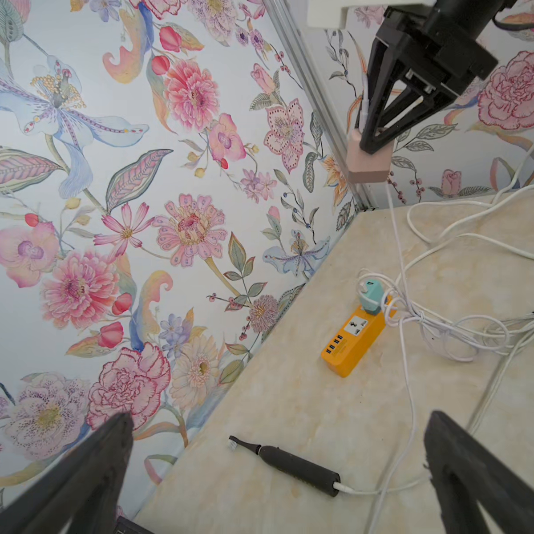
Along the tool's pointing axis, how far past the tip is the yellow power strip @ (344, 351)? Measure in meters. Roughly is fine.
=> Around 0.32 meters forward.
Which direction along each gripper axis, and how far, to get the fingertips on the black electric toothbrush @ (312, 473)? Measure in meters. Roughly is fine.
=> The gripper should go 0.04 meters right, 0.32 meters down and 0.17 meters forward.
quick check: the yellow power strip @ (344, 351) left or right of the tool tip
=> Pretty sure it's right.
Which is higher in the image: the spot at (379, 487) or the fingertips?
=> In the image, the fingertips appear higher than the spot at (379, 487).
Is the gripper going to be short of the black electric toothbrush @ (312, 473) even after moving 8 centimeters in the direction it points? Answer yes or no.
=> yes
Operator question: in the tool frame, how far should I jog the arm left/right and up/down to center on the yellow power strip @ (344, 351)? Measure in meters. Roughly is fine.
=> The alignment correction needed for the yellow power strip @ (344, 351) in the end effector's frame is 0.11 meters right and 0.26 meters down.
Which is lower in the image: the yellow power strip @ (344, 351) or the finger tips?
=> In the image, the finger tips appear lower than the yellow power strip @ (344, 351).
